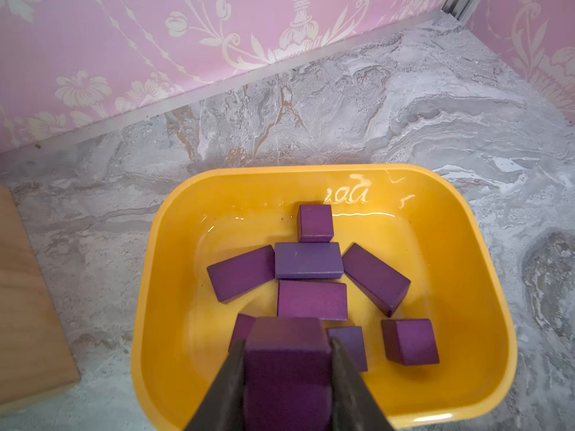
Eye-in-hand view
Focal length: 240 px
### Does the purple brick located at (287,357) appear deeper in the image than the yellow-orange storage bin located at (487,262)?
nope

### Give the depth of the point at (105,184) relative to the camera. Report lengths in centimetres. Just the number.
25.4

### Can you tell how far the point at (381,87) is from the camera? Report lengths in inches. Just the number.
13.0

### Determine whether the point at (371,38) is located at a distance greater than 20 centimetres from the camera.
yep

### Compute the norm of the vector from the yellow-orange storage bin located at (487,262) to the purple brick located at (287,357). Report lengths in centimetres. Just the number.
17.4

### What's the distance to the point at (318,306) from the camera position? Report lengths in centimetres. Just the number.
20.6

